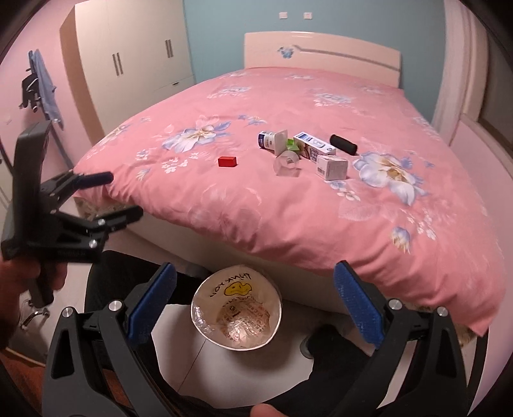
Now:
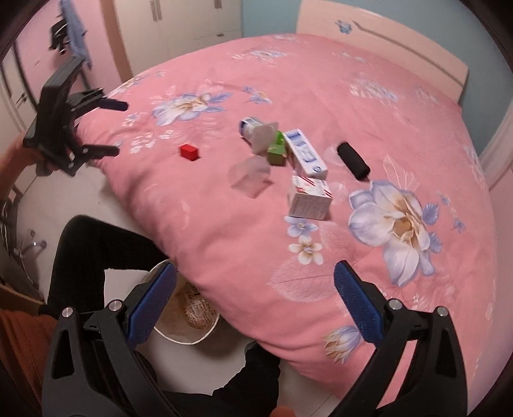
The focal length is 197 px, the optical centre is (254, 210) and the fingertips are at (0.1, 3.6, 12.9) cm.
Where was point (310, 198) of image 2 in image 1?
[336, 163]
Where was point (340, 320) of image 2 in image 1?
[391, 225]
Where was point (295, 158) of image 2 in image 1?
[310, 149]
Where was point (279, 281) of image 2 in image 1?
[344, 212]
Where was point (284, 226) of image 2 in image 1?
[327, 185]
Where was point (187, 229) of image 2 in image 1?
[262, 204]
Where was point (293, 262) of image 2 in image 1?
[345, 200]
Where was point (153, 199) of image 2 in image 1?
[217, 194]
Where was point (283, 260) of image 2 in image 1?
[339, 201]
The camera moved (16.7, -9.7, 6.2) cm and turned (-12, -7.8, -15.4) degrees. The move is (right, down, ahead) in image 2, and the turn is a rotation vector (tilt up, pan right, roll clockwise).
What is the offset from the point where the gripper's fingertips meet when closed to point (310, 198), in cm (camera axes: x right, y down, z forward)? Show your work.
In image 1: (336, 163)
Lens distortion: too large to triangulate
Estimated depth ≈ 25.5 cm
Right of the camera ≈ 7.4 cm
Down from the camera ≈ -1.5 cm
From the fingertips = (right, down, depth) - fingertips = (7.4, -1.5, 25.5) - (0.1, 3.6, 12.9) = (7.3, -5.1, 12.6) cm
Would the fingertips close on that exact spot? no
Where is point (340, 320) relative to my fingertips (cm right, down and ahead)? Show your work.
In image 1: (391, 225)
Lens distortion: too large to triangulate
Estimated depth ≈ 19.7 cm
Right of the camera ≈ 10.5 cm
Down from the camera ≈ 13.6 cm
From the fingertips = (right, down, depth) - fingertips = (10.5, 13.6, 19.7) - (0.1, 3.6, 12.9) = (10.4, 10.0, 6.8) cm
Would the fingertips close on that exact spot? no
